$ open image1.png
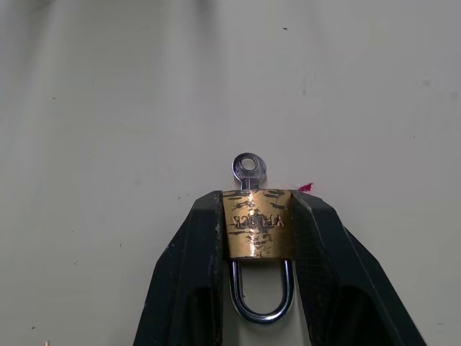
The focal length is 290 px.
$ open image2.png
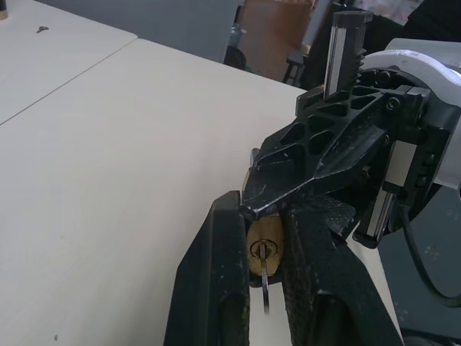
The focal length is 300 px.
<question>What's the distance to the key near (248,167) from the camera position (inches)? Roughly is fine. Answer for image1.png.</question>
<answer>4</answer>
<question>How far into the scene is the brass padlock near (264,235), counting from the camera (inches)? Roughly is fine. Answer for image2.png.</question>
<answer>3</answer>
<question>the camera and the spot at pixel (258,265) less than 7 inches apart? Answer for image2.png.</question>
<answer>yes</answer>
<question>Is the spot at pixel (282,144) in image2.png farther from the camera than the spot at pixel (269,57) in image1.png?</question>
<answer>no</answer>
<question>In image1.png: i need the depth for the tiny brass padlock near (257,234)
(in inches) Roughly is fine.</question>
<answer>4</answer>
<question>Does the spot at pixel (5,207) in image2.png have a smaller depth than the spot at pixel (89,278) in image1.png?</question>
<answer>no</answer>
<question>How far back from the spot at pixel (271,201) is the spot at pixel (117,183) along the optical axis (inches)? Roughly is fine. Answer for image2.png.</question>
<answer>8</answer>
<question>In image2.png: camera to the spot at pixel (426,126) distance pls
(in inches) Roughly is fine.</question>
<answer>4</answer>
